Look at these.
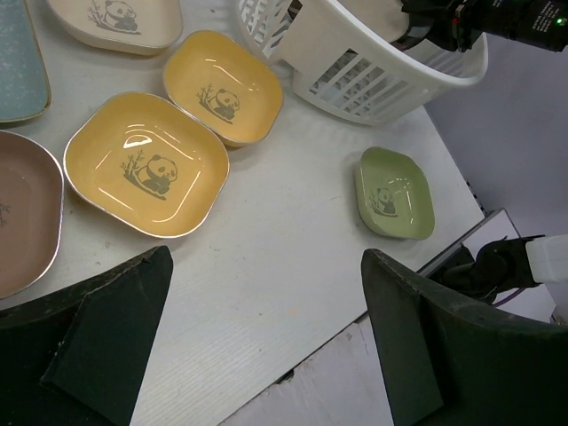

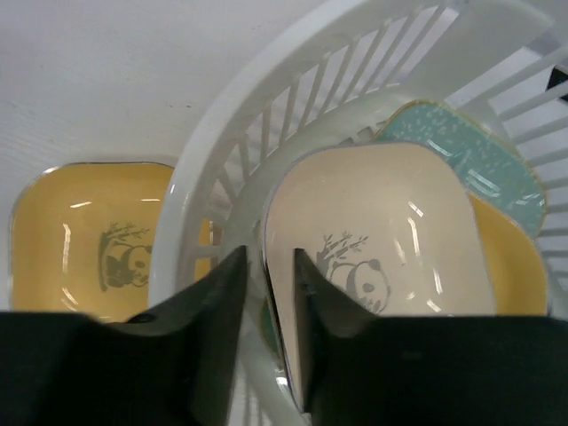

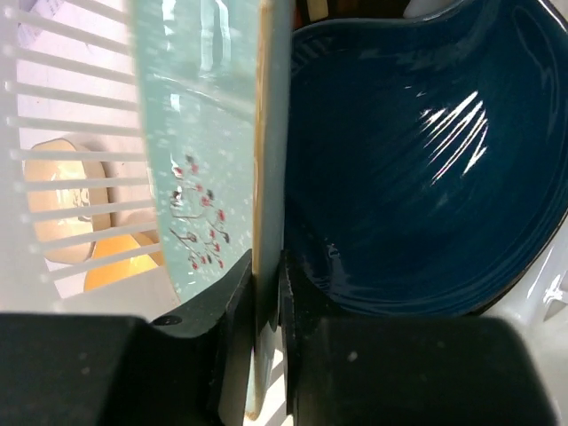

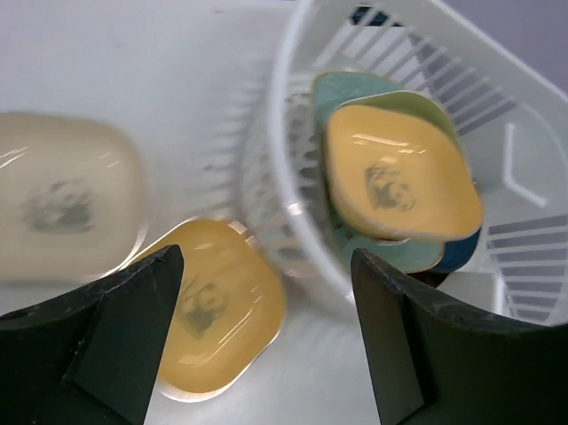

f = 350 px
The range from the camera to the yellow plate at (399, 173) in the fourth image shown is 316 mm.
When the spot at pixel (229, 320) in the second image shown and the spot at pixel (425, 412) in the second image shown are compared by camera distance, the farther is the spot at pixel (229, 320) in the second image shown.
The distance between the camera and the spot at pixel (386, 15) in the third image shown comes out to 171 mm.
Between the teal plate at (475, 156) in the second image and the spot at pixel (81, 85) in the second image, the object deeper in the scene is the spot at pixel (81, 85) in the second image.
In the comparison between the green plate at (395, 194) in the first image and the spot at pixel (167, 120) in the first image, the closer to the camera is the spot at pixel (167, 120) in the first image.
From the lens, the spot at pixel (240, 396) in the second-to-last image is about 96 mm away.
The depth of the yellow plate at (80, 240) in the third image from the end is 286 mm.
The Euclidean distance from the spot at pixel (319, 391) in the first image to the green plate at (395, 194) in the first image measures 325 mm.
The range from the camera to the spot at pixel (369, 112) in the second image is 319 mm.
